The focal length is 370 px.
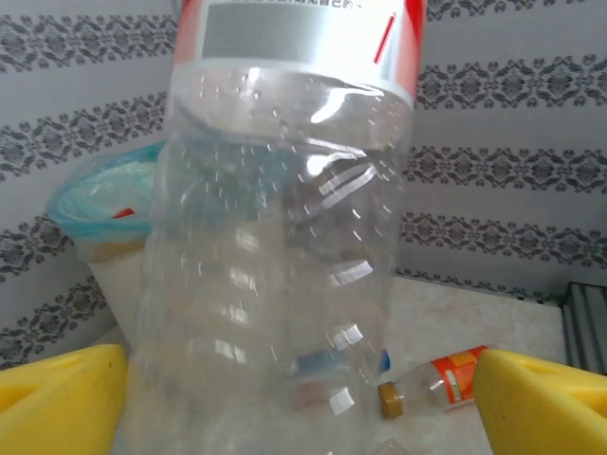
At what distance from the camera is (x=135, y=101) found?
689mm

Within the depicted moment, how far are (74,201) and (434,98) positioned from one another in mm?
558

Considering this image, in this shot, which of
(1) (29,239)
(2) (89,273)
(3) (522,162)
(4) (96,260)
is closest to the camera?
(4) (96,260)

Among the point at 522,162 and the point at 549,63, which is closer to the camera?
the point at 549,63

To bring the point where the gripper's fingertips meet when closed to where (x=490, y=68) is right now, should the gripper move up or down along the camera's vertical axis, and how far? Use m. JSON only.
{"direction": "up", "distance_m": 0.281}

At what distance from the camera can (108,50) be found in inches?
24.86

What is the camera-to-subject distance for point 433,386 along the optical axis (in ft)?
1.457

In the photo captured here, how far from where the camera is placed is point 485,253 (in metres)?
0.695

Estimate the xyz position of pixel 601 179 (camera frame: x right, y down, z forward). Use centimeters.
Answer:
(46.0, -7.7, 55.7)

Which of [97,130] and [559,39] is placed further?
[97,130]

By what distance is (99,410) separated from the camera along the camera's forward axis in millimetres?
82

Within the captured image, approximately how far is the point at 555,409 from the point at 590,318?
651 mm

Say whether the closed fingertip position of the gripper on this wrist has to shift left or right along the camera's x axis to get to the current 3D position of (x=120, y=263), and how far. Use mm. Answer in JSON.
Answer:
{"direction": "left", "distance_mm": 172}

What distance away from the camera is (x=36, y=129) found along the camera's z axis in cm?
55.0

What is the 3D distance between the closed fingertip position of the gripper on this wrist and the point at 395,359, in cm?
49.7

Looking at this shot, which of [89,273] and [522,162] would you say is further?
[89,273]

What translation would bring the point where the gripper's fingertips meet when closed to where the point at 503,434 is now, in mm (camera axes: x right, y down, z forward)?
(45, 11, -11)

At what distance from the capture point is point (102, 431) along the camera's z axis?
0.276ft

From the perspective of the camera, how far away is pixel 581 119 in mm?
537

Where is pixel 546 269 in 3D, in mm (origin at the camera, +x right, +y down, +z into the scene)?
(442, 69, 654)

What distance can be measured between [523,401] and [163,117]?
2.587 ft

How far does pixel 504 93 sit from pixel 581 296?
0.359m

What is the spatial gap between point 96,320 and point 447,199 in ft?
2.218

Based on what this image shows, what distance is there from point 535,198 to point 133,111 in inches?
28.47

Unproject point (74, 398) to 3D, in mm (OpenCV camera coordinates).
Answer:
(-44, 33, 74)

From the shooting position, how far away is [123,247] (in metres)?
0.347

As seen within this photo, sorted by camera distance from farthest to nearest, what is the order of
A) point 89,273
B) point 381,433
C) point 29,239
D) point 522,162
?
1. point 89,273
2. point 522,162
3. point 29,239
4. point 381,433
